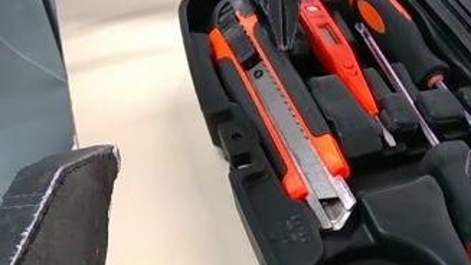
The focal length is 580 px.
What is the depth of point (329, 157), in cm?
24.7
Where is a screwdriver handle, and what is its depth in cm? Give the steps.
Pixel: (399, 36)
Endpoints: (382, 45), (412, 22)
Apparent size = sqrt((412 - 382)^2 + (45 - 22)^2) = 38 px
Real size ≈ 2.0 cm
Distance = focal length * real size / apparent size = 580 * 2.0 / 38 = 30.5 cm
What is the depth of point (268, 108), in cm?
26.8
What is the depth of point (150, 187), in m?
0.267
